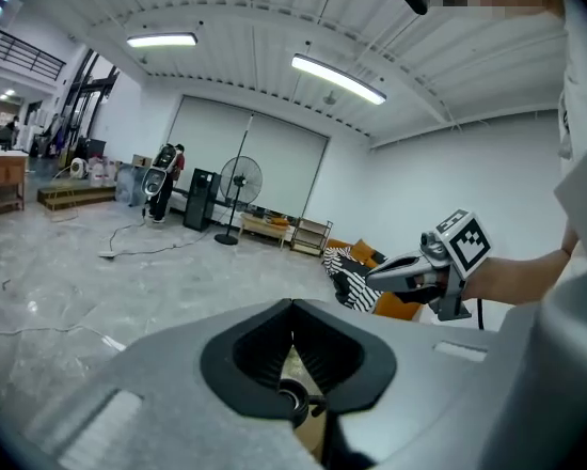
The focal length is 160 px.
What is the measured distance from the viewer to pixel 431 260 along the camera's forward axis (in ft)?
0.636

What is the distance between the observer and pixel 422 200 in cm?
192.1

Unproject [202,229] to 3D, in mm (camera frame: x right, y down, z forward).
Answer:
(-1648, -85, 2676)

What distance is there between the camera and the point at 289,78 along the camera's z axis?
199.5 centimetres

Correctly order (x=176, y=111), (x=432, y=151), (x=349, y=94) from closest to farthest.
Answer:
1. (x=432, y=151)
2. (x=349, y=94)
3. (x=176, y=111)

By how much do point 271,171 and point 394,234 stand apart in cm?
272.9

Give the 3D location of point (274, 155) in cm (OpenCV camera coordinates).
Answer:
(-41.1, -175.7, 328.2)

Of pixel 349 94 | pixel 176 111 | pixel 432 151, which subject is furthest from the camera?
pixel 176 111

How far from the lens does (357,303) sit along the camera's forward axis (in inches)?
68.96

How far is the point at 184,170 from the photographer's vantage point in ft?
9.853

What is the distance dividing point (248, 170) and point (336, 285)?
2253 mm

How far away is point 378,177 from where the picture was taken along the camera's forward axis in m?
3.010

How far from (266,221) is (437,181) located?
9.378 ft

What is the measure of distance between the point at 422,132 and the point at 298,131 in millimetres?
2489

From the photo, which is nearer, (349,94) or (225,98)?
(349,94)

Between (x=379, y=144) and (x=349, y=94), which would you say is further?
(x=379, y=144)

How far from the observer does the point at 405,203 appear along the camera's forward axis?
2230 millimetres

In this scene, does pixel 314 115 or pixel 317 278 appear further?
pixel 314 115

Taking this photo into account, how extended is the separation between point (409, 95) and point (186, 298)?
3547 millimetres

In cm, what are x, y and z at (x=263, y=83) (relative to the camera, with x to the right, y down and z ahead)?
(-57.8, -288.7, 229.8)

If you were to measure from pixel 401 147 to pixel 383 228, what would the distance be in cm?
157.1

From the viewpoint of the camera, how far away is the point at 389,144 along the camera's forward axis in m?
2.808

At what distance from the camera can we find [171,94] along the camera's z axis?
2.228 meters
